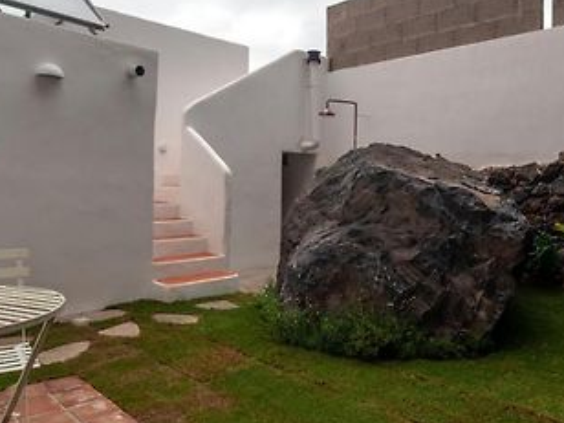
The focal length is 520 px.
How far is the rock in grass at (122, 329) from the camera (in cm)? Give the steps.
Edge pixels: (98, 332), (140, 328)
True size: about 40.0 cm
Size in pixels = sqrt((140 - 98)^2 + (332 - 328)^2) = 42 px
Depth = focal length * true size / size in pixels = 520 * 40.0 / 42 = 495.2 cm
